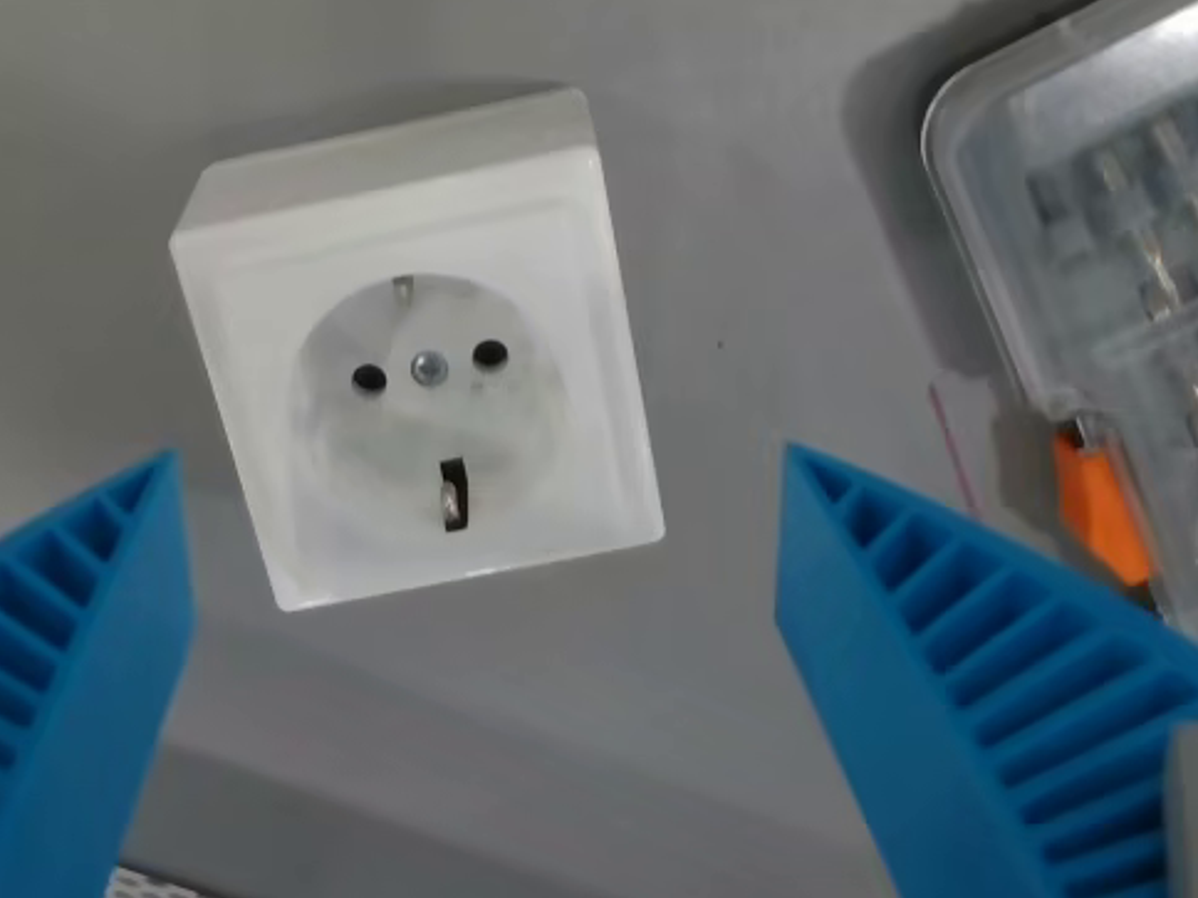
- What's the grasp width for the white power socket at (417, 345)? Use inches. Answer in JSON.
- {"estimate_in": 2.3}
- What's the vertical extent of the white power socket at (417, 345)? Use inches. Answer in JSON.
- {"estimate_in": 2.0}
